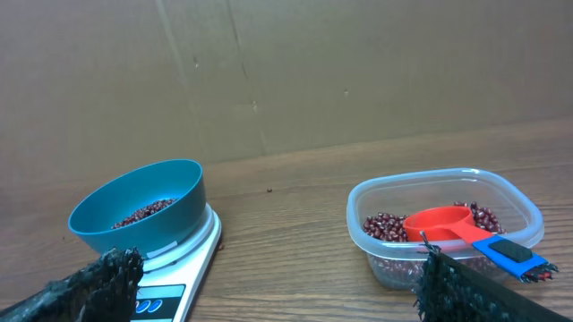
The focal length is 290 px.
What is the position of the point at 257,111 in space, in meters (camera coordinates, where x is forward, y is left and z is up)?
(0.619, 0.057, 0.103)

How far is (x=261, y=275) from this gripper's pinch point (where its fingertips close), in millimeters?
266

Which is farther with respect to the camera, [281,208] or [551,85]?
[551,85]

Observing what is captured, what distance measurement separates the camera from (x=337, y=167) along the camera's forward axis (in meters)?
0.536

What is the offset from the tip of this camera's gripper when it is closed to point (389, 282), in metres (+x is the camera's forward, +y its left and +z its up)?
(0.183, -0.101, -0.083)

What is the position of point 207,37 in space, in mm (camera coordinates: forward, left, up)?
(569, 151, 241)

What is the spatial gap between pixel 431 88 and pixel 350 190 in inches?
10.62

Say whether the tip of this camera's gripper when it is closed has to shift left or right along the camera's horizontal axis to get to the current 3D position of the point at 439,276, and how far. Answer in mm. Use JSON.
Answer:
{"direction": "right", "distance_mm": 48}

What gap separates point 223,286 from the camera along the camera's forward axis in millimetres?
336

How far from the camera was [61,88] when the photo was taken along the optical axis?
662 millimetres

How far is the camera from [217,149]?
672mm

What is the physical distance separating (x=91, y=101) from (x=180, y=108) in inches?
8.55

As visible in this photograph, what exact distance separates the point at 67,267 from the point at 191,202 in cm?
25.6

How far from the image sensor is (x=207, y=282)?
347 mm

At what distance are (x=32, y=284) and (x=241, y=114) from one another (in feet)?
1.451

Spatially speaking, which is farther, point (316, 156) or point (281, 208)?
point (316, 156)

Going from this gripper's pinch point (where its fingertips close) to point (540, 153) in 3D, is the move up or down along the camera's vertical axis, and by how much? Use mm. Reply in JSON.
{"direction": "up", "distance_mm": 44}

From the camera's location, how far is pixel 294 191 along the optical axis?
49.3cm

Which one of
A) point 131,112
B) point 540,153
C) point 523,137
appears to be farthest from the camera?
point 131,112

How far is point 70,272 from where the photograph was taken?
1.380 feet

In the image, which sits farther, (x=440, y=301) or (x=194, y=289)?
(x=194, y=289)

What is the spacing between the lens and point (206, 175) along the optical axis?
626 mm

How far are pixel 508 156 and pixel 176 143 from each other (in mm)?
646

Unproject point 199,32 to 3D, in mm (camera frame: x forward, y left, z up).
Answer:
(568, 167, 250)

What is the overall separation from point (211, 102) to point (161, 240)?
36.6 cm

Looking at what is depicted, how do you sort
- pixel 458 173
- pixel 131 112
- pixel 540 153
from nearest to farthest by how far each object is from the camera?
pixel 458 173, pixel 540 153, pixel 131 112

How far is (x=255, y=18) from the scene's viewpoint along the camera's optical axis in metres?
0.543
